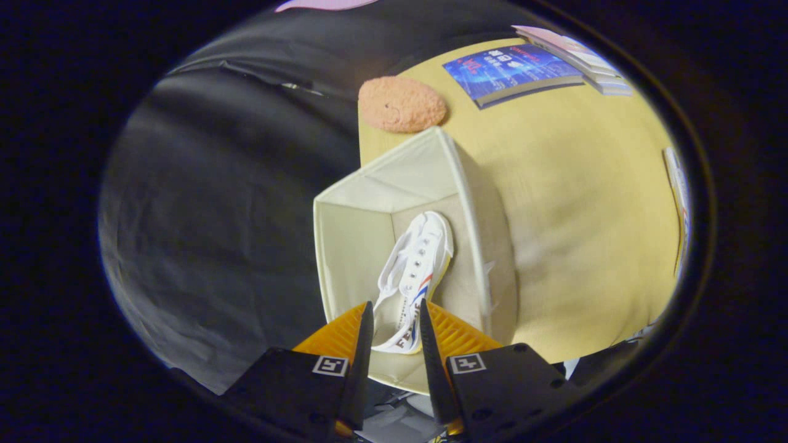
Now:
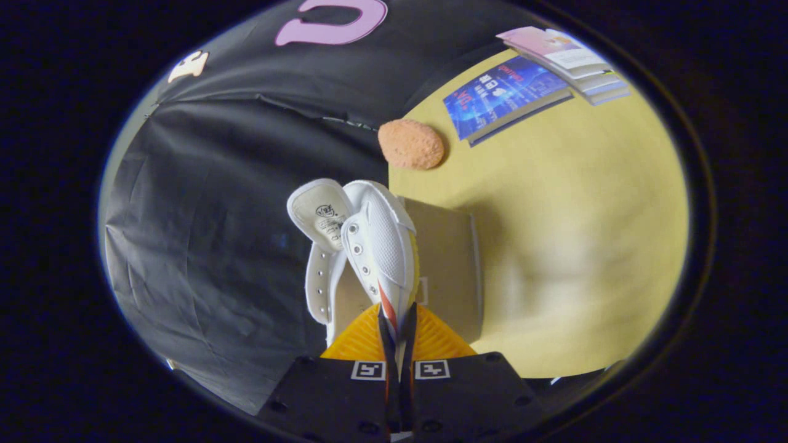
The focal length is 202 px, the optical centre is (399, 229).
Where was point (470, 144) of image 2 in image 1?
[479, 107]
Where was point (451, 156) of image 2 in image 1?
[453, 118]
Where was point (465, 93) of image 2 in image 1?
[472, 61]
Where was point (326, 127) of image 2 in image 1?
[286, 93]
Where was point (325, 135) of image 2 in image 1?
[285, 101]
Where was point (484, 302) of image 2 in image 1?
[517, 289]
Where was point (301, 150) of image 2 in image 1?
[254, 117]
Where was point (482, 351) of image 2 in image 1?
[516, 345]
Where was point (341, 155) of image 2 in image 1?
[299, 125]
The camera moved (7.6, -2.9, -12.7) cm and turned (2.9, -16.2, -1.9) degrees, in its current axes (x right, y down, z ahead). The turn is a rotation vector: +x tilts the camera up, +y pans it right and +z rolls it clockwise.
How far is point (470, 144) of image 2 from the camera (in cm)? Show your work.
Match in image 1: (479, 107)
Lens distortion: too large to triangulate
Depth by eye ≈ 36.3 cm
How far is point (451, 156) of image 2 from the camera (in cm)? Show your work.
Match in image 1: (453, 118)
Lens distortion: too large to triangulate
Depth by eye ≈ 40.8 cm
